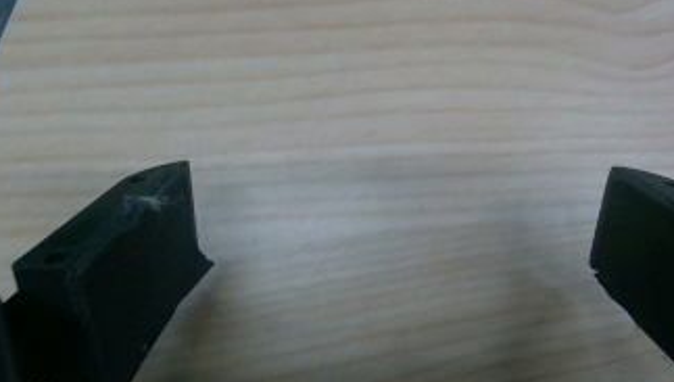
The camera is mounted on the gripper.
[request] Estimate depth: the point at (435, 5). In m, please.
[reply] I'd estimate 0.150 m.
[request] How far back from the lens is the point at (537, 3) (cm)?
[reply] I'd say 15.0 cm.
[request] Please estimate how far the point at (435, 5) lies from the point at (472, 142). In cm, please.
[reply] Approximately 5.6 cm.
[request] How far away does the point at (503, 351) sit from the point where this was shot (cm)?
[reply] I'd say 10.0 cm.
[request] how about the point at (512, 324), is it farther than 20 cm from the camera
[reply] No
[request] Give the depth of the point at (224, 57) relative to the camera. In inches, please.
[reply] Around 5.5 in.
